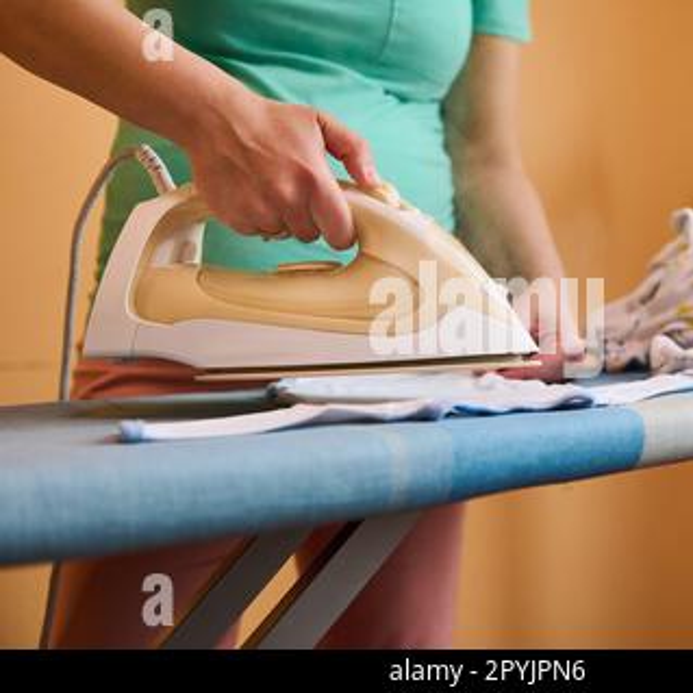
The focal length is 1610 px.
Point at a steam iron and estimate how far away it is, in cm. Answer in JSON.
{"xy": [305, 298], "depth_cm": 104.7}
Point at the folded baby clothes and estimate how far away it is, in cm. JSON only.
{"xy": [411, 402], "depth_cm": 89.1}
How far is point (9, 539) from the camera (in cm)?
69.4
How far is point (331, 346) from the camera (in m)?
1.02
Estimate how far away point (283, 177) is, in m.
0.99
